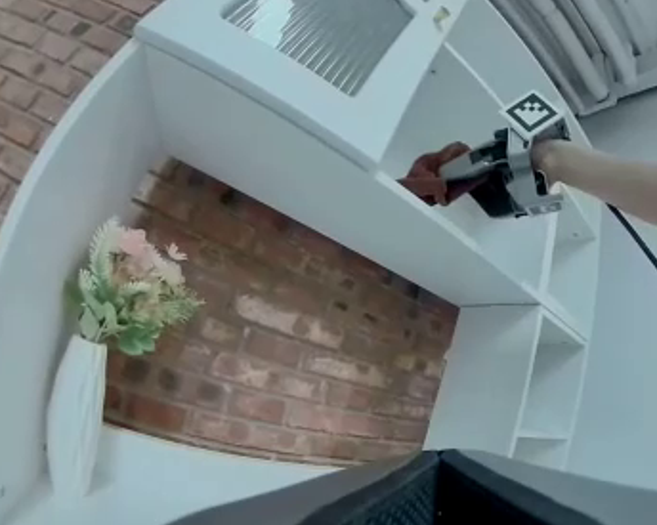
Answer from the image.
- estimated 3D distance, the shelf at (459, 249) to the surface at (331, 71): 300 millimeters
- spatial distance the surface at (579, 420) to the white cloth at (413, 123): not visible
